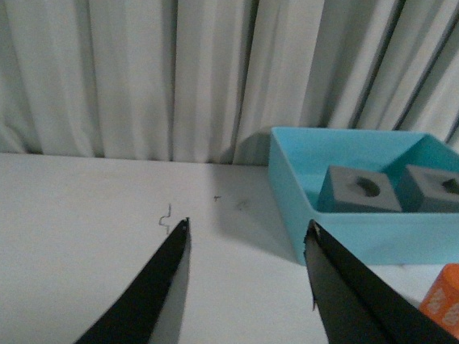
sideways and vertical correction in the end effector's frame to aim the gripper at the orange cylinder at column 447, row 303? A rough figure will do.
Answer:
right 24 cm, then down 24 cm
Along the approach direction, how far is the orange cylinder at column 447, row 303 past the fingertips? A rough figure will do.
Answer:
14 cm
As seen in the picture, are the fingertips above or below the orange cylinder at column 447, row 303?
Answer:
above
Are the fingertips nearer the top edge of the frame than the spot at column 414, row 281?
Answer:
yes
